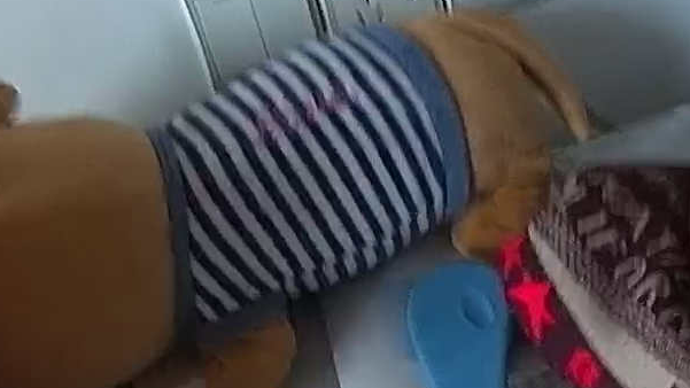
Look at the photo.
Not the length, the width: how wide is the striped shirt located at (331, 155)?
The striped shirt located at (331, 155) is roughly 15.5 cm across.
